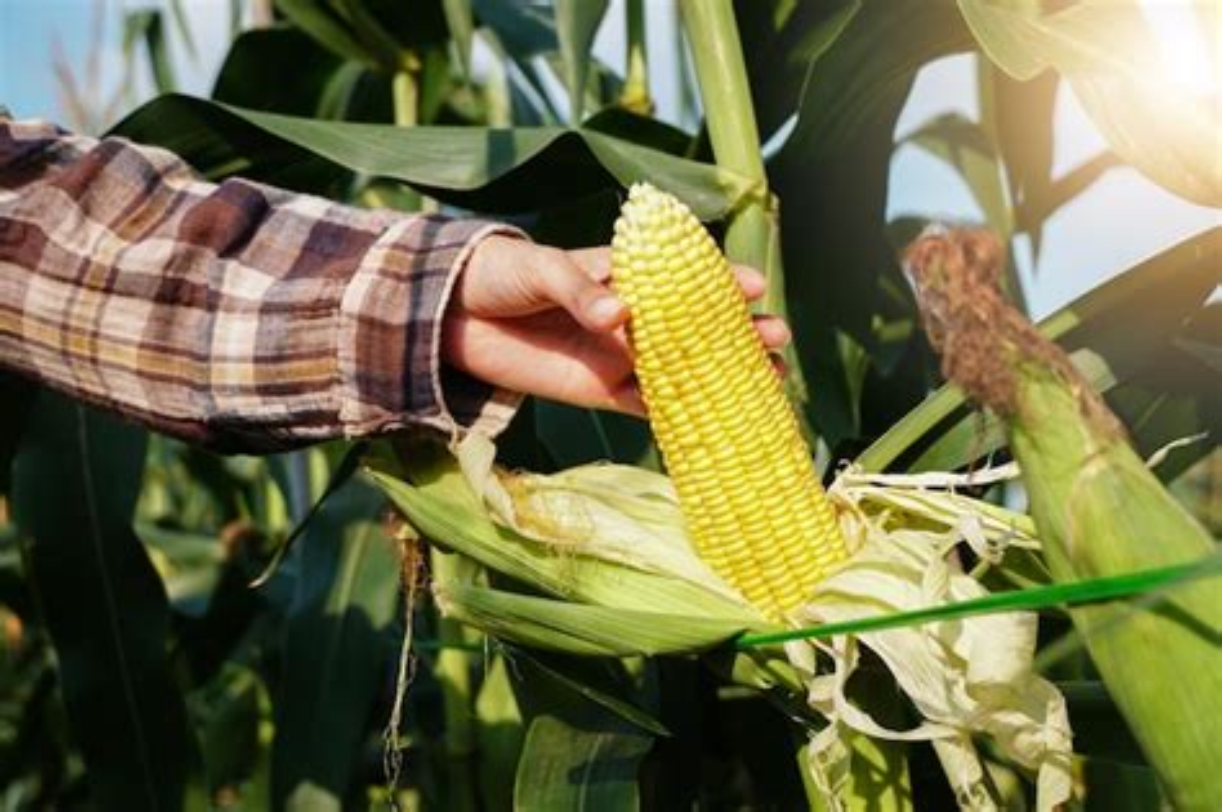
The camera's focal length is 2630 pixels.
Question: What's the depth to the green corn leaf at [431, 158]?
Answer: 122.0 cm

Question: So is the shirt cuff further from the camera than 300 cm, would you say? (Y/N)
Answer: N

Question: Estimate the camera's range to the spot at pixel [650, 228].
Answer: 99.3 cm

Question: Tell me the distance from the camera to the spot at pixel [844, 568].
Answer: 101.1 cm

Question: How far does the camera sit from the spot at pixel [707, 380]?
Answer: 101.0 cm

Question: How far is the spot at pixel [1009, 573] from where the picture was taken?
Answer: 101.2 cm

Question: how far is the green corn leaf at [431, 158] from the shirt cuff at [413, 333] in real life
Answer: 15.0 cm

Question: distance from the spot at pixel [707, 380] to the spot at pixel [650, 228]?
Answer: 6.4 cm

